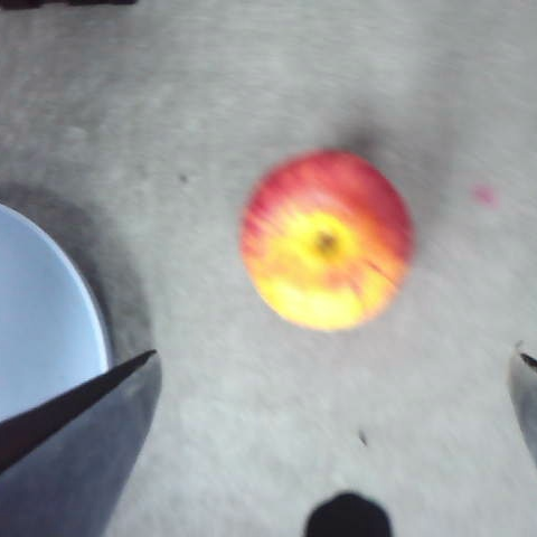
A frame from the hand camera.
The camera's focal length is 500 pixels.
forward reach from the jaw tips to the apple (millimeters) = 76
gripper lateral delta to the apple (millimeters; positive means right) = -6
